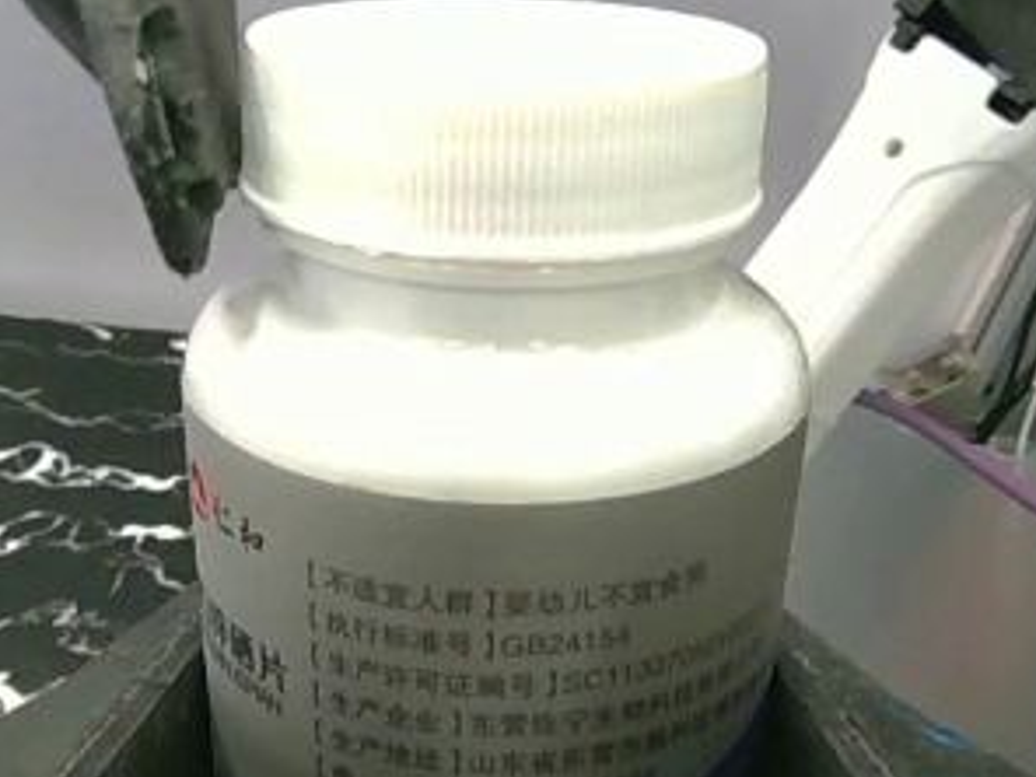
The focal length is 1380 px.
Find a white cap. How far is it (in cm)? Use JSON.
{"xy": [502, 127], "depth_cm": 8.6}
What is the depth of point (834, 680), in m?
0.11
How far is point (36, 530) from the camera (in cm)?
65.5
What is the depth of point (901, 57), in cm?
45.7
